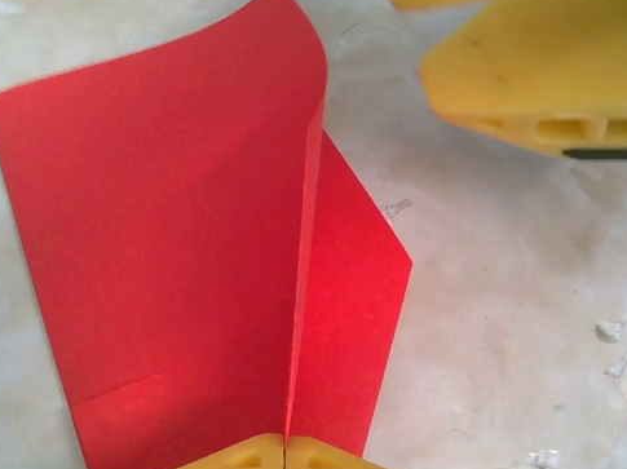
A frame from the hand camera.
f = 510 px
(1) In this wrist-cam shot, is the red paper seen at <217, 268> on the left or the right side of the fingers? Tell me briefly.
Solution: Left.
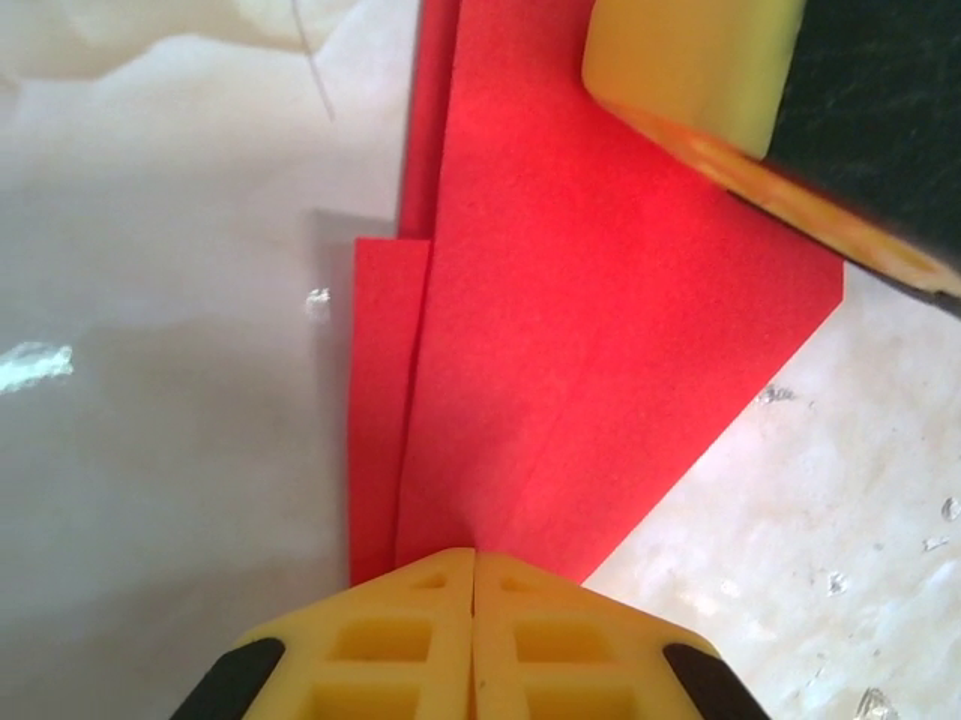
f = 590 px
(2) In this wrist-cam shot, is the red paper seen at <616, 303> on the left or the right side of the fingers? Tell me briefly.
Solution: Right.
